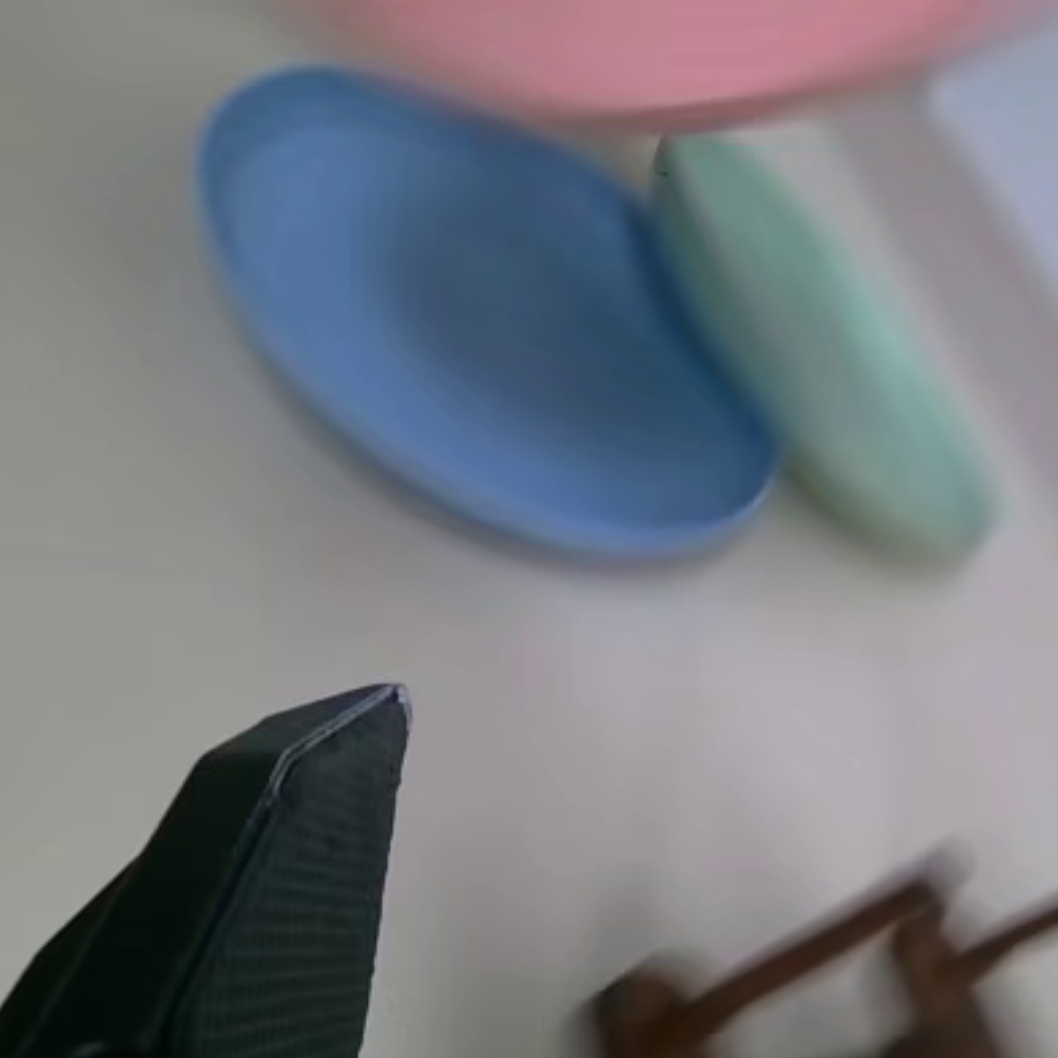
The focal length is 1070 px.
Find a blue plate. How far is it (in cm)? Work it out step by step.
Location: (426, 216)
Edges: (209, 130), (760, 497)
Apparent size = √((760 - 209)² + (497 - 130)²) = 662 px
Real size ≈ 19.0 cm
Distance from the camera = focal length · real size / apparent size = 1070 · 19.0 / 662 = 30.7 cm
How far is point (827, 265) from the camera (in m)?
0.482
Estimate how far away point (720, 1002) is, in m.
0.217
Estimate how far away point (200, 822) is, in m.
0.069
